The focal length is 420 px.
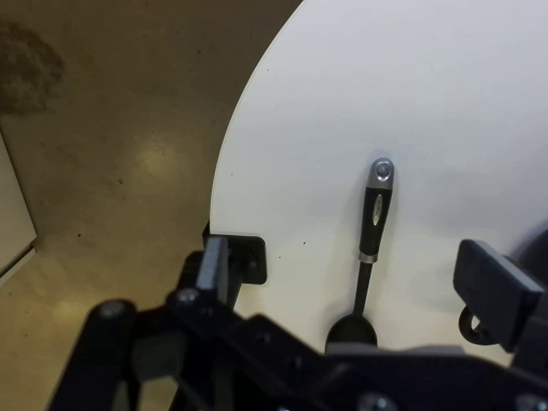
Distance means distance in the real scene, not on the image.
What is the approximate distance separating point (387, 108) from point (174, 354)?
1.316ft

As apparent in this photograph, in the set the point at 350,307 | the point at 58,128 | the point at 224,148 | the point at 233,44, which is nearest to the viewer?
the point at 224,148

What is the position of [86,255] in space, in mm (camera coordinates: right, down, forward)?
(-764, 204, 1683)

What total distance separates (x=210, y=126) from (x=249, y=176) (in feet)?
2.740

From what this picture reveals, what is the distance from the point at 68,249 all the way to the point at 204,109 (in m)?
0.874

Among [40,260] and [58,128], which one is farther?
[40,260]

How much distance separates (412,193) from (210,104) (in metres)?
0.912

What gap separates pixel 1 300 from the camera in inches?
74.08

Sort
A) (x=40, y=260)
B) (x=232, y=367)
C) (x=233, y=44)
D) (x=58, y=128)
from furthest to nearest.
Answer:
(x=40, y=260)
(x=58, y=128)
(x=233, y=44)
(x=232, y=367)

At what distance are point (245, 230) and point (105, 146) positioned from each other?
1.043 meters

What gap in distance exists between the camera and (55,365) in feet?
6.685

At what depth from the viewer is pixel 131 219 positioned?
155.4cm

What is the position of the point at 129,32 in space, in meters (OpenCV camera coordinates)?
(-0.426, -0.510, 1.220)

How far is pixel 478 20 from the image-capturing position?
0.404 metres

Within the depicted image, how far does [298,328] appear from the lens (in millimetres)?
632

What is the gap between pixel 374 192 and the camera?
18.90 inches

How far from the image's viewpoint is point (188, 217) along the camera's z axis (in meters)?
1.500

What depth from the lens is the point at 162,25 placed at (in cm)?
119.6

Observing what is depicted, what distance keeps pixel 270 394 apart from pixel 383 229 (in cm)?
43.4

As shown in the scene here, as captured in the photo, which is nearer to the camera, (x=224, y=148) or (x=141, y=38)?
(x=224, y=148)

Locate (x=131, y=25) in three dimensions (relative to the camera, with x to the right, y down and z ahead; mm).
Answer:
(-415, -525, 1210)

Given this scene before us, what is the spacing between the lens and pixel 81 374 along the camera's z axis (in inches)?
3.37

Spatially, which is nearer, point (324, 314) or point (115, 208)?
point (324, 314)
